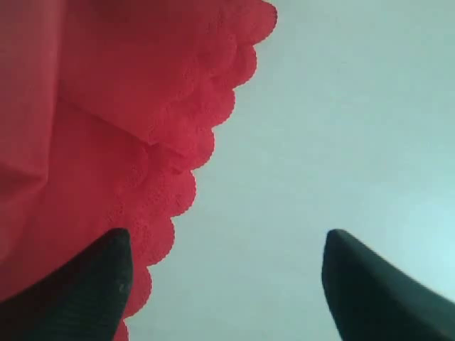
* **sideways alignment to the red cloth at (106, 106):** left 81 millimetres
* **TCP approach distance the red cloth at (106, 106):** 138 millimetres
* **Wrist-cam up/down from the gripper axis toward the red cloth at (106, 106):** up
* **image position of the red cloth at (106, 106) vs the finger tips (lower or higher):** higher
